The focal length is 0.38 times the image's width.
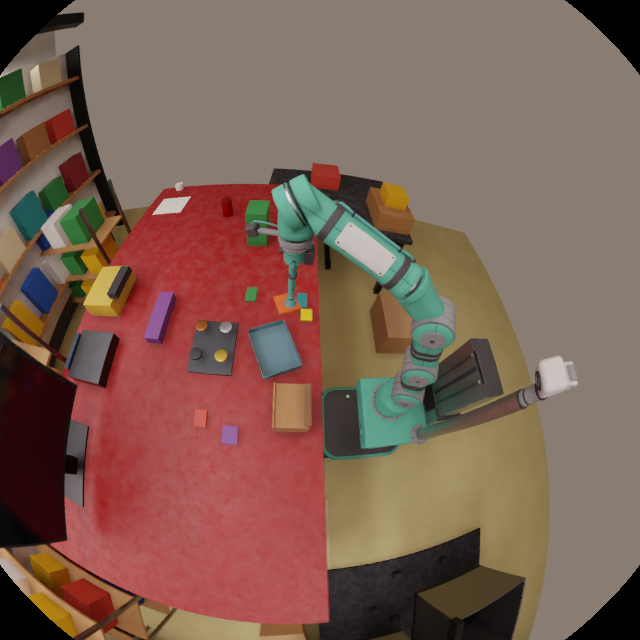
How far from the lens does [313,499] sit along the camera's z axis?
68.9cm

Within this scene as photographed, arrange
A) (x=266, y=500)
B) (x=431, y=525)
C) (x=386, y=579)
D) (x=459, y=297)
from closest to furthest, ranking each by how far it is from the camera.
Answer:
(x=266, y=500) → (x=386, y=579) → (x=431, y=525) → (x=459, y=297)

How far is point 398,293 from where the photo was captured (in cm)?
43.4

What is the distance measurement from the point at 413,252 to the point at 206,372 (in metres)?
2.875

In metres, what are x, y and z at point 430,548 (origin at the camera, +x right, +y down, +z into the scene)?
(0.872, 1.803, 1.163)

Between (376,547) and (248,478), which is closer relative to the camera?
(248,478)

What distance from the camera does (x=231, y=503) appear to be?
25.07 inches

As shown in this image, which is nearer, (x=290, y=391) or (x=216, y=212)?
(x=290, y=391)

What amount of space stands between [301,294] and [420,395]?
687mm

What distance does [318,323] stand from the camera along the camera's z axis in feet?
3.533

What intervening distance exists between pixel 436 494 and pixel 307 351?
1.683 m

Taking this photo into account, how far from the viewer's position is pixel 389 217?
1.696 meters

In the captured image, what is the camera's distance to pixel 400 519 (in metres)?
1.333

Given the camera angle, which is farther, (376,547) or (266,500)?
(376,547)

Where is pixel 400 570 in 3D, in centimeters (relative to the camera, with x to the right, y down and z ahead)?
(61.1, 190.0, 105.9)

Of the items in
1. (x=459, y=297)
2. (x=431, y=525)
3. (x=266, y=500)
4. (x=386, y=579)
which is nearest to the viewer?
(x=266, y=500)

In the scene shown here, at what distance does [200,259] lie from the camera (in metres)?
1.189

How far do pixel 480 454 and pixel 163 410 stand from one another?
2427mm

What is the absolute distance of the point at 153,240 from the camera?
1.233 meters

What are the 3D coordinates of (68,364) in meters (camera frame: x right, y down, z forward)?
(-1.161, 0.205, 0.675)

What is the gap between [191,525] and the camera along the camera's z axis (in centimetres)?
55.5

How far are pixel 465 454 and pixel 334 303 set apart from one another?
188.5cm

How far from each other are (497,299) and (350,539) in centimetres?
331.5
